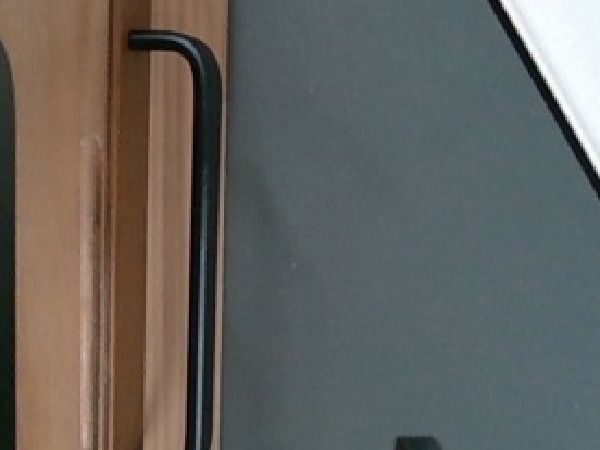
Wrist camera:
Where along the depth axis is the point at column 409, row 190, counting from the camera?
41.7 cm.
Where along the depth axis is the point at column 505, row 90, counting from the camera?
40.0 cm.
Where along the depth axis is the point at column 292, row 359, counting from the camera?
44.2 cm.
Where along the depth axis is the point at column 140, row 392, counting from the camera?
31.7 cm.
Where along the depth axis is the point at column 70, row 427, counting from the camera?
26.5 cm.
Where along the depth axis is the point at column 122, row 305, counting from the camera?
29.3 cm.
